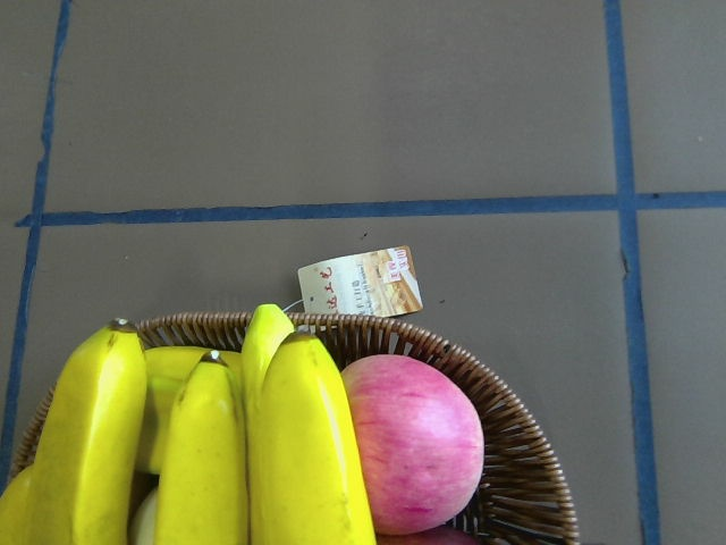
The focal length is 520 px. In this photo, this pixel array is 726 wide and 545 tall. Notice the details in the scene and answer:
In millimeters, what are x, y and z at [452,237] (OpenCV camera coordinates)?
(55, -20, 327)

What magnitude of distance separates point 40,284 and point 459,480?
31.5 cm

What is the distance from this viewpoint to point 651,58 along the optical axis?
0.33 metres

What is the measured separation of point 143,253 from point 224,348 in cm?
10.4

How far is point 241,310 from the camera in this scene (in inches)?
13.45

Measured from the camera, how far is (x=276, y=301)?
1.111 feet

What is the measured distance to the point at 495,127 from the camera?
334mm

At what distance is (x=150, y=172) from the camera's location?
14.54 inches

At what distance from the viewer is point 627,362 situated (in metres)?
0.30

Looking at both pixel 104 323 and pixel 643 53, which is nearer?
pixel 643 53

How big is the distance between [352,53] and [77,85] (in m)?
0.21

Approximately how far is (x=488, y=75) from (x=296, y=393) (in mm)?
243

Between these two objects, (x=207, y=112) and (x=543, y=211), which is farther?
(x=207, y=112)

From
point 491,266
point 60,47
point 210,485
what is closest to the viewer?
point 210,485

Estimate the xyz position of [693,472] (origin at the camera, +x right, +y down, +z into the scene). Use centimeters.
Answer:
(18.0, 11.1, 28.6)

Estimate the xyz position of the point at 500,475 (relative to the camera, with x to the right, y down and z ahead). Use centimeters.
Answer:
(7.3, 11.0, 28.2)

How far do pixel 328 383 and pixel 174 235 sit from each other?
19.6 cm

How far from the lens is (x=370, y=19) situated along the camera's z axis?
36.1 centimetres

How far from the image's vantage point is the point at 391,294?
323 mm

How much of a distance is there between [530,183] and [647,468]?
0.18 meters

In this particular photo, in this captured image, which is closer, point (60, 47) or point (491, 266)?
point (491, 266)

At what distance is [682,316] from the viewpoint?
0.979ft

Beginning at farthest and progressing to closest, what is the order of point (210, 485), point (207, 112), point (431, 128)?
point (207, 112)
point (431, 128)
point (210, 485)
